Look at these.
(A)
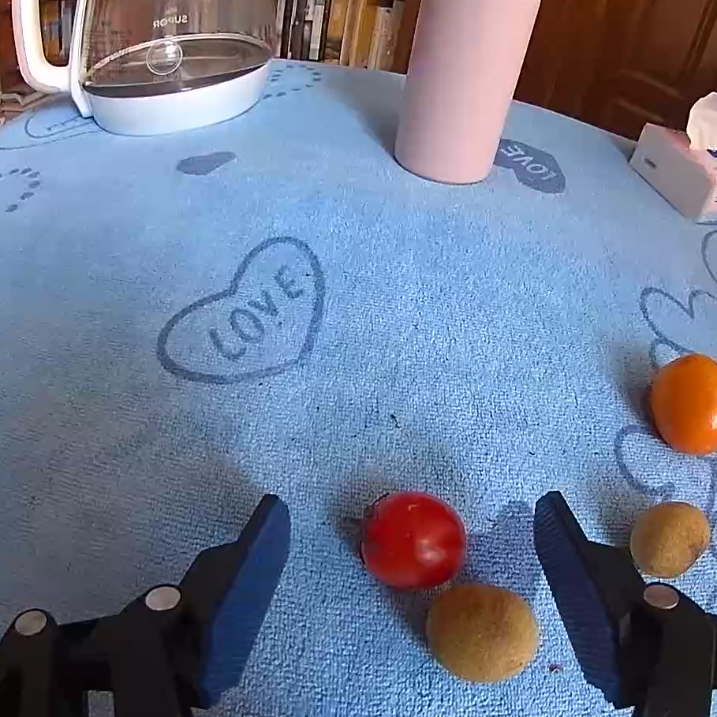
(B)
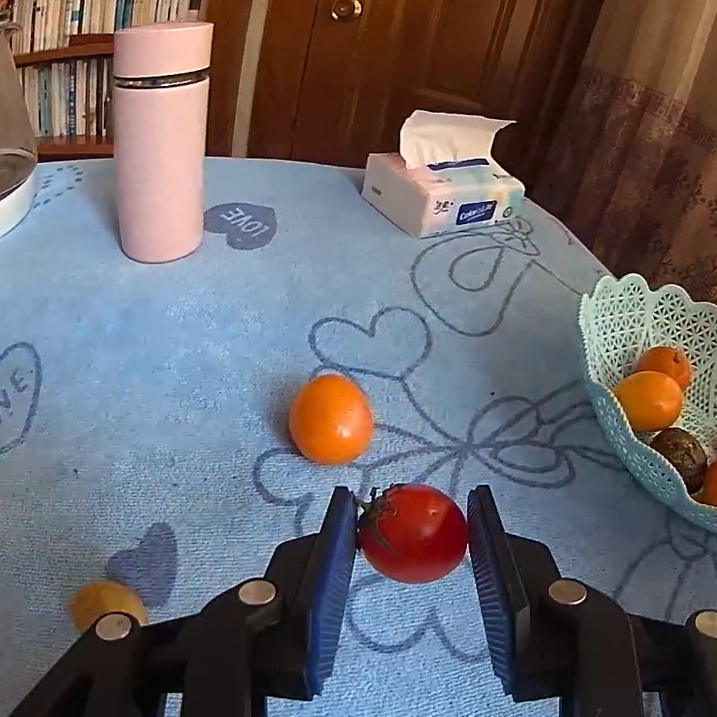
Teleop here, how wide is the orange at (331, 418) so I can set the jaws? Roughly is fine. It measures about 0.04 meters.
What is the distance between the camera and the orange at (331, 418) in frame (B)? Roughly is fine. Its depth is about 0.20 meters.
